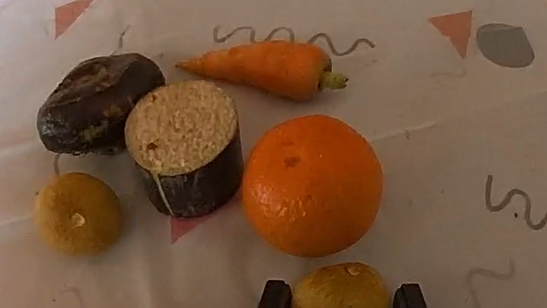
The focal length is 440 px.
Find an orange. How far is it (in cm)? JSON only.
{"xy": [313, 177], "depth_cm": 10.7}
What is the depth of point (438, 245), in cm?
13.3
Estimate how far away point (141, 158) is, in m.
0.112
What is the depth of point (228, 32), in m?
0.174
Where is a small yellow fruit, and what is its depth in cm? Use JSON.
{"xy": [341, 307], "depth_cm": 9.9}
